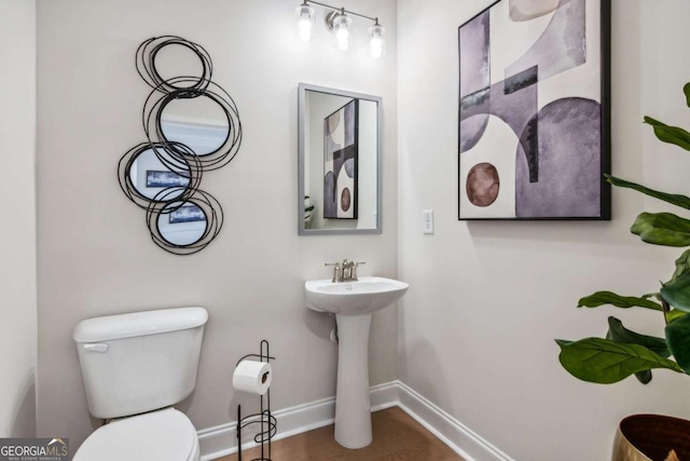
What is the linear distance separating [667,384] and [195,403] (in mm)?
1813

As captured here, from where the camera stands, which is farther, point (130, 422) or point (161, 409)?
point (161, 409)

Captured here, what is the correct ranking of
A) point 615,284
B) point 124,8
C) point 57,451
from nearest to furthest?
point 615,284
point 57,451
point 124,8

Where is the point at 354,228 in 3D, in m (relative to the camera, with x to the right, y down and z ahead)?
(0.05, -0.01, 2.02)

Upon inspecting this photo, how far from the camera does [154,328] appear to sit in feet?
4.55

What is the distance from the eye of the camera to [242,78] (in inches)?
68.2

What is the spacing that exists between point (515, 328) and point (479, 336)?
0.21m

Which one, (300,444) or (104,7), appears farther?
(300,444)

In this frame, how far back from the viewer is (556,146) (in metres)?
1.20

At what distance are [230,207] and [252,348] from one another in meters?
0.73

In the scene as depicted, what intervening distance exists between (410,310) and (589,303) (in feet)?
4.37

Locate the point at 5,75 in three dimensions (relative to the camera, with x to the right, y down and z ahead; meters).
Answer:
(-1.07, -0.49, 1.08)

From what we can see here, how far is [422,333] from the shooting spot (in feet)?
6.41

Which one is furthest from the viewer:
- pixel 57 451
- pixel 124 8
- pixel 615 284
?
pixel 124 8

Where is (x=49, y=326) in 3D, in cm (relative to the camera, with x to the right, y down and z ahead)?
(-122, 39, 141)

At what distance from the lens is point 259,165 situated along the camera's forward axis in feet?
5.83

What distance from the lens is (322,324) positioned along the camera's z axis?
6.36 feet

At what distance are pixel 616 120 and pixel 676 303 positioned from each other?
81 cm

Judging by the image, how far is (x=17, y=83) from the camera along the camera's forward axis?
1187mm

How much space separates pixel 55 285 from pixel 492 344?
1.87 meters

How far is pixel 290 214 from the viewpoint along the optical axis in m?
1.85

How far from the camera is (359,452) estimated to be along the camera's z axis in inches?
66.4
